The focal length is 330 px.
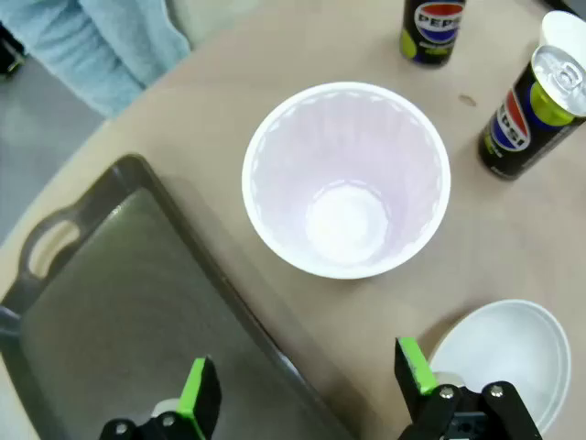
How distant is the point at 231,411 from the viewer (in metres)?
0.225

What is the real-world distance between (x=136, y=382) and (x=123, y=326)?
5.0 centimetres

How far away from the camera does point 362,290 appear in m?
0.232

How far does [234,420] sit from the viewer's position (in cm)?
22.3

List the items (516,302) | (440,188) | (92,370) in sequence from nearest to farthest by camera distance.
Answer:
(440,188), (516,302), (92,370)

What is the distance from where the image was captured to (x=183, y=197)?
0.270 metres

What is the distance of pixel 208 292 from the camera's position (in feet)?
0.816

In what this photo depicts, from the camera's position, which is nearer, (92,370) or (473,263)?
(473,263)

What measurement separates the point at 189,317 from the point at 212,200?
96 millimetres

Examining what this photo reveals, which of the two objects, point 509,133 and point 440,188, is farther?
point 509,133

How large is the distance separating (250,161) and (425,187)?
0.088 metres

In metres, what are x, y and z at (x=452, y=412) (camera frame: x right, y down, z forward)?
(0.045, 0.052, 0.075)

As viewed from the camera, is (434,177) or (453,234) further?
(453,234)

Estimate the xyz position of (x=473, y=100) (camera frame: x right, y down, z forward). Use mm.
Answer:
(161, -111, 250)

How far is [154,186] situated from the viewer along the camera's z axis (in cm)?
25.5

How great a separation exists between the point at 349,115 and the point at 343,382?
0.588ft

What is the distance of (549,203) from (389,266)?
0.198m

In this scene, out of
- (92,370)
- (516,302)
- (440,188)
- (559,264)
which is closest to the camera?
(440,188)

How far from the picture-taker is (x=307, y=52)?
0.285 meters

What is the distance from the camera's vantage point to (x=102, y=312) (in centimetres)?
26.0

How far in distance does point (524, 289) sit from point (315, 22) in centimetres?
31.0

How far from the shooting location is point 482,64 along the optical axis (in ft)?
0.841

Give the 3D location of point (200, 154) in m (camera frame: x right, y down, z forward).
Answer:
(-0.080, -0.061, 0.277)
